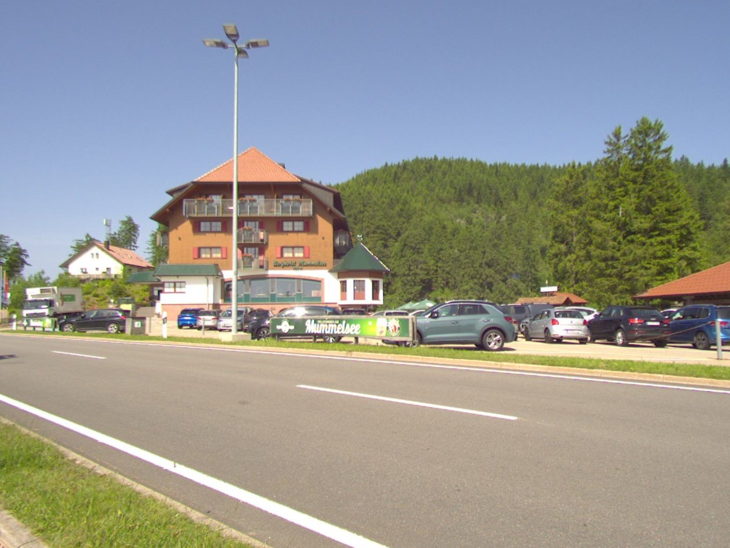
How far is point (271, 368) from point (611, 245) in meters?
46.5

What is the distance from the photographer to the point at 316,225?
195 feet

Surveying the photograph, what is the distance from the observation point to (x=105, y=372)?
11399 millimetres

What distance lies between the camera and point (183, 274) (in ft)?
188

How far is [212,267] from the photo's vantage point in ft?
190

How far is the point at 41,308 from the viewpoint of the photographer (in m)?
53.5

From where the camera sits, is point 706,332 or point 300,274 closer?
point 706,332

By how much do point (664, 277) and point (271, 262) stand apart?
41.0 m

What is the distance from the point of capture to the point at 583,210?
5852 centimetres

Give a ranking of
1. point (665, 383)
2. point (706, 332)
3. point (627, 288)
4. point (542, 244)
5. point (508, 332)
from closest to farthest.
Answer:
point (665, 383)
point (508, 332)
point (706, 332)
point (627, 288)
point (542, 244)

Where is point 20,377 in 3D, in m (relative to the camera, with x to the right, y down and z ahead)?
(-6.88, 2.03, 10.82)

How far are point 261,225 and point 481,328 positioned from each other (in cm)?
4691

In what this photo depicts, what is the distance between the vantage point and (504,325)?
1575 centimetres

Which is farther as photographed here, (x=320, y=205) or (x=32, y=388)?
(x=320, y=205)

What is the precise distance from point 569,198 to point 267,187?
1386 inches

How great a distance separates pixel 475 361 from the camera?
10912mm

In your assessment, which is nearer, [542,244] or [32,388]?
[32,388]

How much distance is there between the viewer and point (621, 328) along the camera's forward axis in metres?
19.8

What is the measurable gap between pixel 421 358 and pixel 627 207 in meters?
45.6

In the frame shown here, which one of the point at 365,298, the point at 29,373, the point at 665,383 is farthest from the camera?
the point at 365,298

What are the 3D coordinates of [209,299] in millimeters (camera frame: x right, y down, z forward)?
(-16804, 2752, 57743)

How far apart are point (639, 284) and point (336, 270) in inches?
1213

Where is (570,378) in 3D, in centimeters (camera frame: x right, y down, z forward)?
(359, 176, 890)
